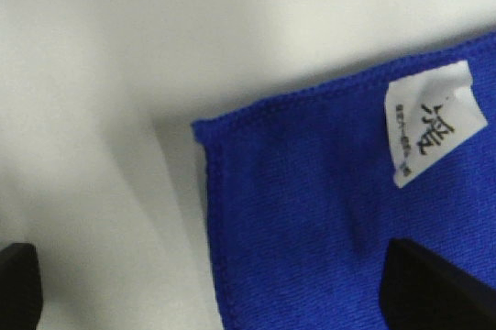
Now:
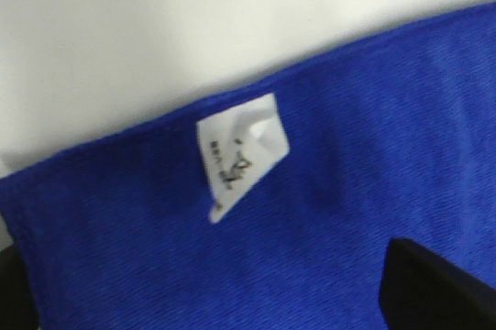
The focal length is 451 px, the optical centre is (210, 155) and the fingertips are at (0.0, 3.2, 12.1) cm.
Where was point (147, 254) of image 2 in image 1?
[316, 210]
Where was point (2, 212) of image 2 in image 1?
[207, 151]
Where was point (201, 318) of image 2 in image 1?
[360, 281]
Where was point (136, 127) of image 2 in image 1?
[328, 84]
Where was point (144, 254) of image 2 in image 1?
[313, 209]
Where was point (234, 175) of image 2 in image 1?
[429, 140]
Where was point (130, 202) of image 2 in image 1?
[310, 156]
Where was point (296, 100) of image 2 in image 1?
[488, 70]
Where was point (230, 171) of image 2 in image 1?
[423, 136]
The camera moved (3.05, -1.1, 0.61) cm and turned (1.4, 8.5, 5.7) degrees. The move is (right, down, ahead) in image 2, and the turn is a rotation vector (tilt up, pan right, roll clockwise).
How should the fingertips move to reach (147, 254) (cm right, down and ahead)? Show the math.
Same point in image 1: (316, 210)
Lens distortion: small
Corrected for the turn = (316, 210) rotated by (-1.4, -8.5, -5.7) degrees = (253, 212)
Disparity in x = 253 - 147 = 106 px
Pixels from centre = 253 - 210 = 43 px
Depth = (focal length · move right - pixels from centre · move ahead) / disparity = (451 · 3.05 - 43 · 0.61) / 106 = (1375.55 - 26.23) / 106 = 1349.32 / 106 = 12.7 cm
Right of the camera = (x - centre x) · depth / focal length = (147 - 210) · 12.7 / 451 = -1.8 cm
Down from the camera = (y - centre y) · depth / focal length = (254 - 155) · 12.7 / 451 = 2.8 cm
From the fingertips = (right, down, depth) - fingertips = (-1.8, 2.8, 12.7) - (0.0, 3.2, 12.1) = (-1.8, -0.4, 0.6) cm
Would the fingertips close on that exact spot? maybe
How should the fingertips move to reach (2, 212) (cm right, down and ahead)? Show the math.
Same point in image 1: (207, 151)
Lens distortion: small
Corrected for the turn = (207, 151) rotated by (-1.4, -8.5, -5.7) degrees = (140, 166)
Disparity in x = 140 - 2 = 138 px
Pixels from centre = 140 - 210 = -70 px
Depth = (focal length · move right - pixels from centre · move ahead) / disparity = (451 · 3.05 - (-70) · 0.61) / 138 = (1375.55 - (-42.7)) / 138 = 1418.25 / 138 = 10.3 cm
Right of the camera = (x - centre x) · depth / focal length = (2 - 210) · 10.3 / 451 = -4.8 cm
Down from the camera = (y - centre y) · depth / focal length = (212 - 155) · 10.3 / 451 = 1.3 cm
From the fingertips = (right, down, depth) - fingertips = (-4.8, 1.3, 10.3) - (0.0, 3.2, 12.1) = (-4.8, -1.9, -1.8) cm
Would the fingertips close on that exact spot? no
